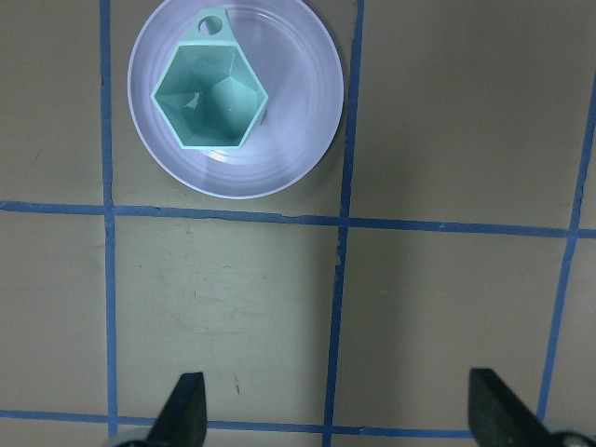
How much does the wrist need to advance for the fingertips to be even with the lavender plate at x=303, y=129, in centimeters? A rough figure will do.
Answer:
28 centimeters
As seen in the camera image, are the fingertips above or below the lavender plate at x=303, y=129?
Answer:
below
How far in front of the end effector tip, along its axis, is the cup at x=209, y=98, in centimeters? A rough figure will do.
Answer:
28 centimeters
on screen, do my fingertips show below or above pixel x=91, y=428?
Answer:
above
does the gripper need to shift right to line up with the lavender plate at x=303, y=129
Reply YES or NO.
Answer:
NO
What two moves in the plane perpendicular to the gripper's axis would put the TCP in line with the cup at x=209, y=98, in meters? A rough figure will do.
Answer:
left: 0.10 meters and up: 0.15 meters
